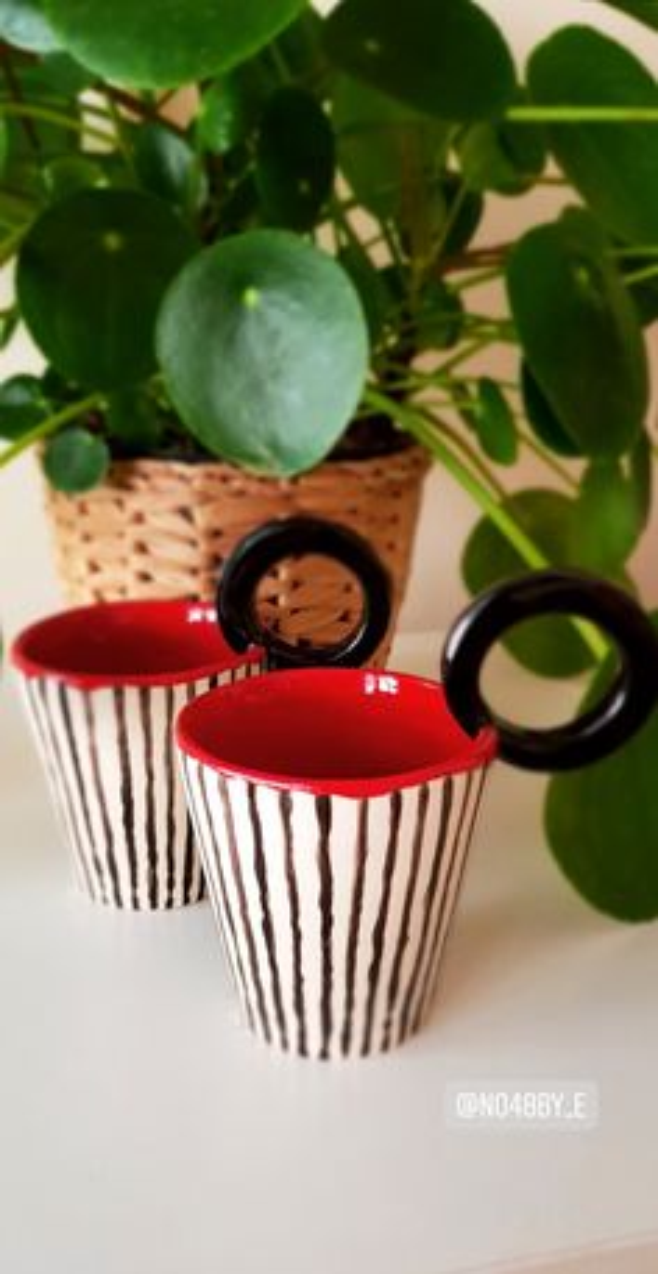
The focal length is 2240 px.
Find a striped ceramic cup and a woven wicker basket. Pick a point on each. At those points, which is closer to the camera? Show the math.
Striped ceramic cup: at (333, 848), depth ~ 61.7 cm
Woven wicker basket: at (216, 514), depth ~ 83.3 cm
Depths: 61.7 < 83.3
Closer: striped ceramic cup
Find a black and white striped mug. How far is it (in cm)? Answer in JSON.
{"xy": [124, 737], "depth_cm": 71.4}
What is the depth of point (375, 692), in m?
0.678
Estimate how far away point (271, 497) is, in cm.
83.1
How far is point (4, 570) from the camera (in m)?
1.098
